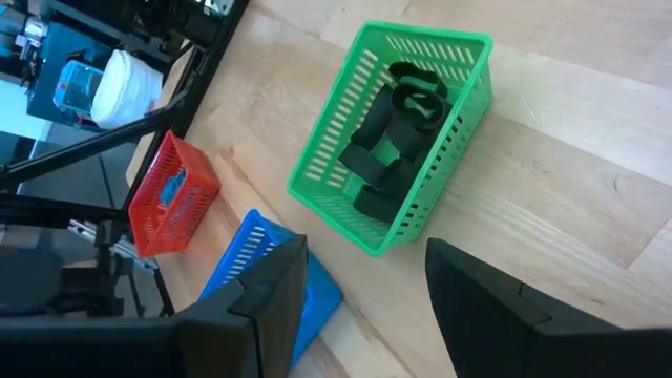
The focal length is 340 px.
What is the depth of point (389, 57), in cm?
28.6
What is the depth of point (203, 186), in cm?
44.2
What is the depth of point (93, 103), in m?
2.043
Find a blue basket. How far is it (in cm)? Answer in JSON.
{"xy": [322, 300], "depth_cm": 26.7}
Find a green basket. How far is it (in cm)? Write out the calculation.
Location: (446, 51)
Opposite edges: (342, 232), (443, 29)
Apparent size = sqrt((443 - 342)^2 + (232 - 29)^2) = 227 px
True size ≈ 15.0 cm
Depth = focal length * true size / apparent size = 340 * 15.0 / 227 = 22.5 cm
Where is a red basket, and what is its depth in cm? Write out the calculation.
Location: (164, 225)
Opposite edges: (139, 255), (199, 150)
Apparent size = sqrt((199 - 139)^2 + (255 - 150)^2) = 121 px
True size ≈ 16.4 cm
Depth = focal length * true size / apparent size = 340 * 16.4 / 121 = 46.1 cm
